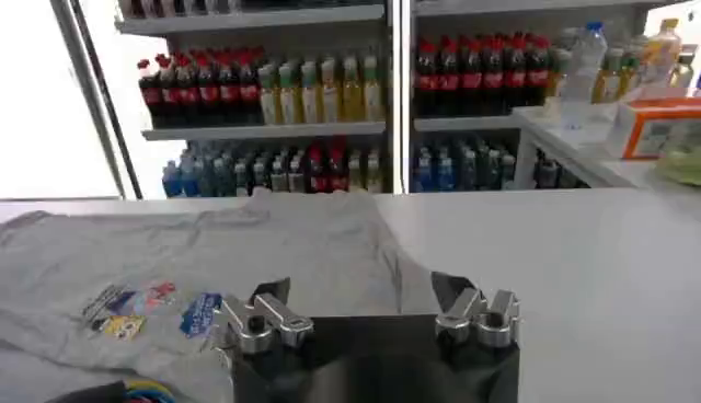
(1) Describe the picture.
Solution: A robot gripper faces a white table with a crumpled gray shirt on it, with shelves of bottled drinks behind.
(2) Depth-wise, the point at column 377, row 127 or the shirt near column 241, row 257: which comes first?
Solution: The shirt near column 241, row 257.
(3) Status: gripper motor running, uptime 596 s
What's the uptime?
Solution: 596 s
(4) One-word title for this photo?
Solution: Workspace
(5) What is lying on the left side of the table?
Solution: A crumpled gray shirt
(6) Tell me the distance from the camera to the point at column 246, row 256.
Solution: About 16.8 inches.
(7) distance camera the point at column 375, row 284
Solution: About 14.5 inches.
